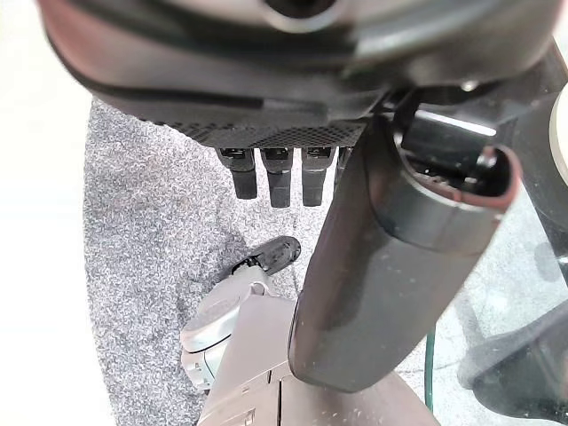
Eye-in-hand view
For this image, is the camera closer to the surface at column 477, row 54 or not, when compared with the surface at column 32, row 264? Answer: yes
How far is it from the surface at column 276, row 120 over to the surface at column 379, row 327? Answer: 2.2 inches
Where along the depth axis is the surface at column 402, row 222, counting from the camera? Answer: 2.0 inches
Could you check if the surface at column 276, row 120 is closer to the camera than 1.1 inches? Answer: no
